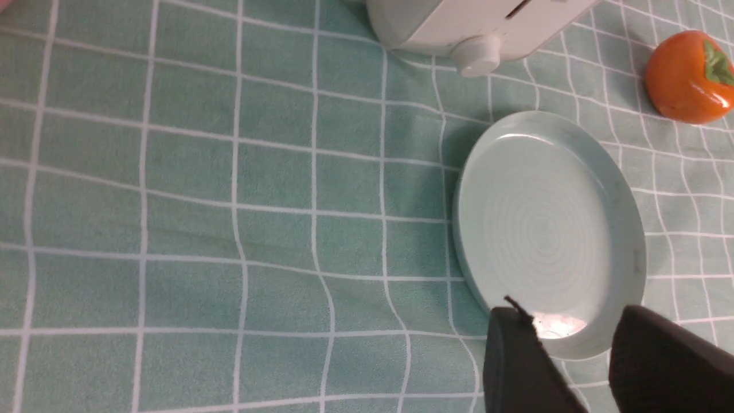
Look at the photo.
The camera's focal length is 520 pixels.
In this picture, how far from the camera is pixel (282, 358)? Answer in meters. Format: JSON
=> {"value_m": 0.279}
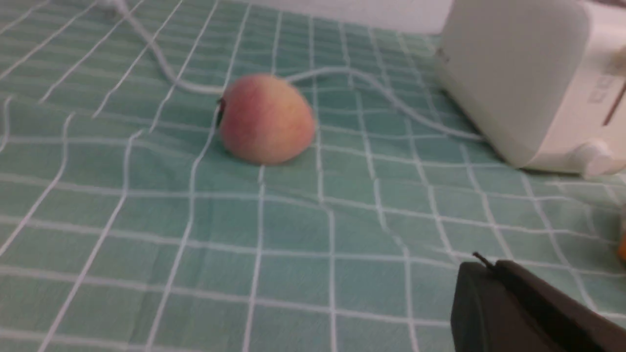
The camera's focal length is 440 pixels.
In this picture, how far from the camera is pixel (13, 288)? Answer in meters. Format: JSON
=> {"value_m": 0.223}
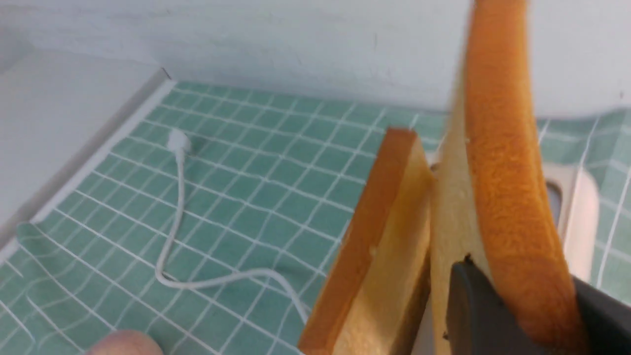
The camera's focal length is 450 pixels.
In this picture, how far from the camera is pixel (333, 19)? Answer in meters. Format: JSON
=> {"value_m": 0.564}
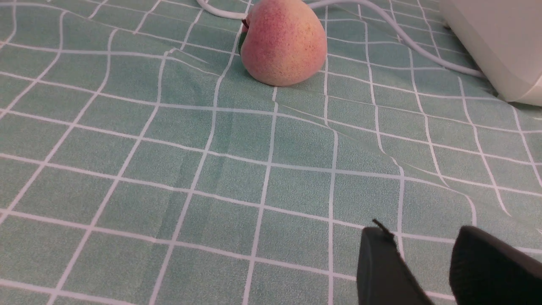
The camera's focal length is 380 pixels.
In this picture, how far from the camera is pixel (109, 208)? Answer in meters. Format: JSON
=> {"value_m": 0.223}
